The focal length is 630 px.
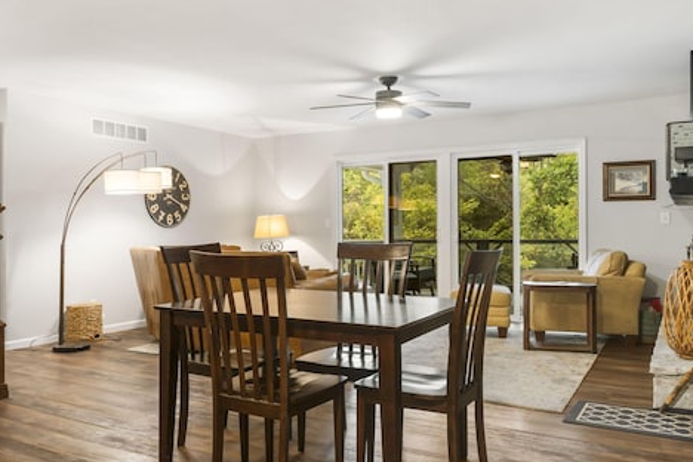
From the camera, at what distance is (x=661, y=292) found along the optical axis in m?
6.52

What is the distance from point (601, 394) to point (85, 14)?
4034 mm

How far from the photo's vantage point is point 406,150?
25.8ft

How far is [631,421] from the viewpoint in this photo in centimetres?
357

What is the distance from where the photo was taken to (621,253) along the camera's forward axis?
6153 millimetres

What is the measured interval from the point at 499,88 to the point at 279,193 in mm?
3753

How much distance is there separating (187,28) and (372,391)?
110 inches

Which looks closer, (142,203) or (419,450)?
(419,450)

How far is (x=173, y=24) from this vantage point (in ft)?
13.2

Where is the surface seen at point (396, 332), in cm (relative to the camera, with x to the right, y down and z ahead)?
(18, 36, 229)

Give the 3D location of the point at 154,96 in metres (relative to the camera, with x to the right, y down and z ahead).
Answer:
(-1.87, -1.30, 6.06)

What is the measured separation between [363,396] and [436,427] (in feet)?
3.82

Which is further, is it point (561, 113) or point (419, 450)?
point (561, 113)

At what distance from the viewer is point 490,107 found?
687 centimetres

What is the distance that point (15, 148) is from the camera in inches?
224

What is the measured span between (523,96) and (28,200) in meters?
4.88

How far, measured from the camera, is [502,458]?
3.01m

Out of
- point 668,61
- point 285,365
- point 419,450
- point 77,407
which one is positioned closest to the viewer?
point 285,365

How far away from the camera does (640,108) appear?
664 cm

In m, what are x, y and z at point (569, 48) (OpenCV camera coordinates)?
(1.64, -1.35, 4.72)

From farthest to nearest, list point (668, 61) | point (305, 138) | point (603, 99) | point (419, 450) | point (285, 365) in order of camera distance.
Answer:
point (305, 138) > point (603, 99) > point (668, 61) > point (419, 450) > point (285, 365)

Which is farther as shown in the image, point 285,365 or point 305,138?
point 305,138

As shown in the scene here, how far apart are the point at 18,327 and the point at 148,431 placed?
303 centimetres
